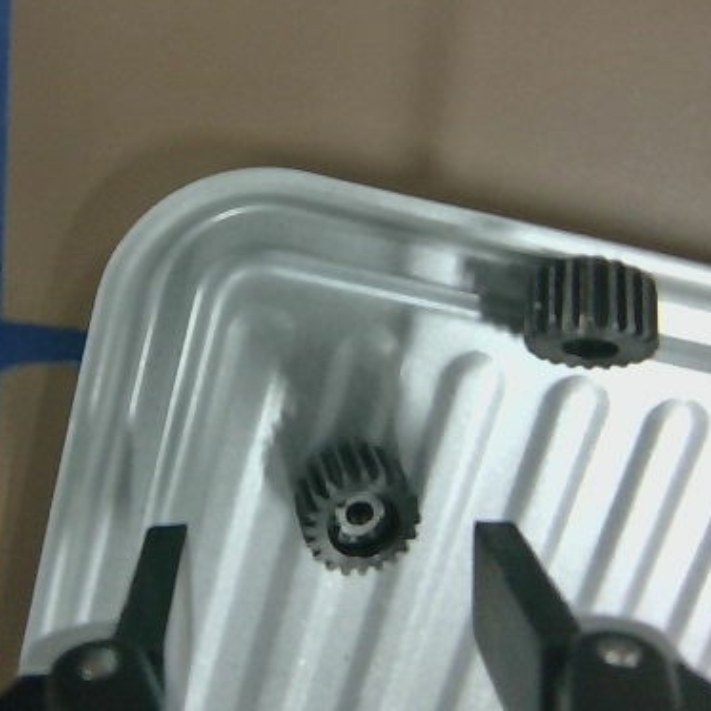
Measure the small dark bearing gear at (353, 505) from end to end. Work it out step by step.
Real size ≈ 2.2 cm
Edges: (326, 451), (382, 563)
Size in pixels = sqrt((382 - 326)^2 + (563 - 451)^2) = 125 px
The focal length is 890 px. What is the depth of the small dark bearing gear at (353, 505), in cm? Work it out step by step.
Distance = focal length * real size / size in pixels = 890 * 2.2 / 125 = 15.7 cm
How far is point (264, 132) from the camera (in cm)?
15.5
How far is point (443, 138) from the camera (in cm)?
15.6
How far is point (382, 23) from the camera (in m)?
0.151
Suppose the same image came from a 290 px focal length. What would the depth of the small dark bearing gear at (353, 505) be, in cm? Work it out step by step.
Distance = focal length * real size / size in pixels = 290 * 2.2 / 125 = 5.1 cm
